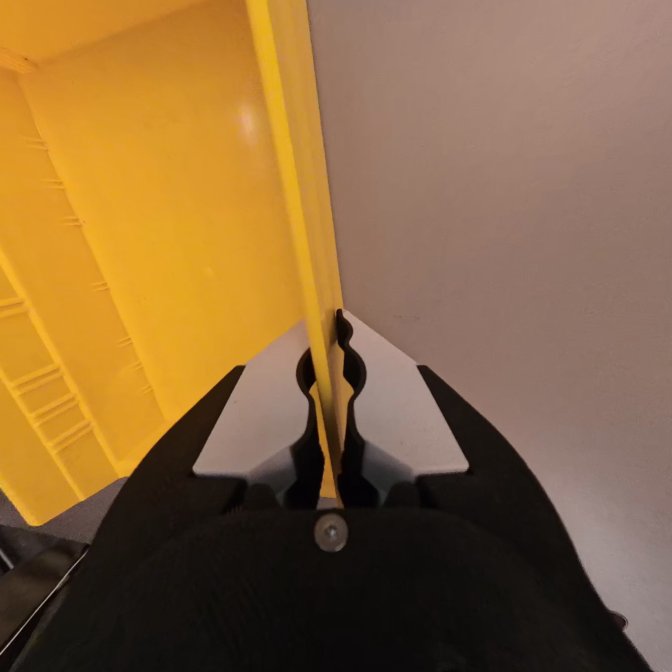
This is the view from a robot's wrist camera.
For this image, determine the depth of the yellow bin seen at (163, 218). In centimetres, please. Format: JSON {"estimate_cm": 18.7}
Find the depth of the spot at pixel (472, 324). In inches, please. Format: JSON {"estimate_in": 7.0}
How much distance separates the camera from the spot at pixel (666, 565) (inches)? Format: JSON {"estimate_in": 8.6}
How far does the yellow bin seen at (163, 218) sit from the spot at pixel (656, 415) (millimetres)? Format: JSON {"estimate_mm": 338}
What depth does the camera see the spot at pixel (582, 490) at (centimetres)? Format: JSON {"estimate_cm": 20.7}
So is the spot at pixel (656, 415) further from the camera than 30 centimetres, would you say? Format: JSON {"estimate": false}
